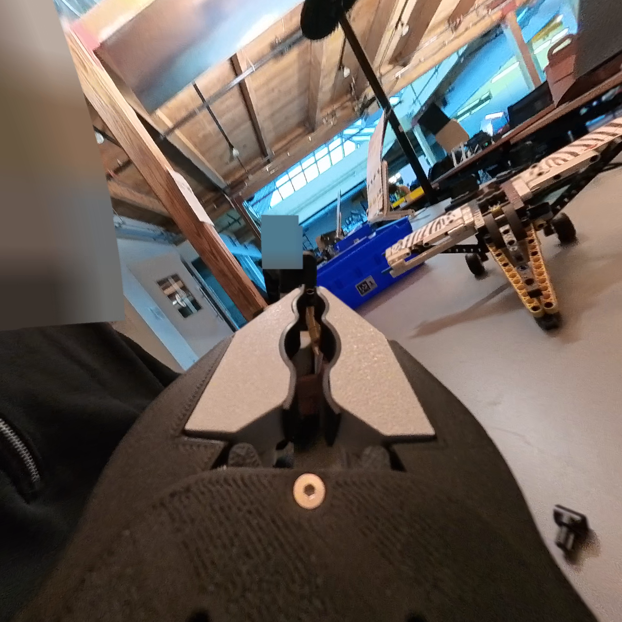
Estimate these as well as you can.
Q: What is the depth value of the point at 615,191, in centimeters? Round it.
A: 33cm
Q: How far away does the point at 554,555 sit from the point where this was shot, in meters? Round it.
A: 0.10m
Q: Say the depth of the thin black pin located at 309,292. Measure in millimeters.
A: 129mm
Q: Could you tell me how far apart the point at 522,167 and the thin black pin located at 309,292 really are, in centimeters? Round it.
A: 74cm
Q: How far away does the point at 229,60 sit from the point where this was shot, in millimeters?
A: 3306mm
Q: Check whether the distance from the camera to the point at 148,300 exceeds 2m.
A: yes
